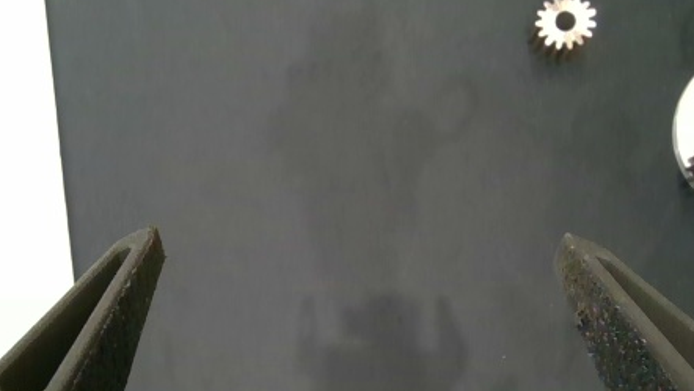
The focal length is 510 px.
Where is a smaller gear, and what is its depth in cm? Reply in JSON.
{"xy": [566, 24], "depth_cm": 38.7}
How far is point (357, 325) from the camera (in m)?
0.419
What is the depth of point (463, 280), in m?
0.409
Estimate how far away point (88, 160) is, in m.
0.452
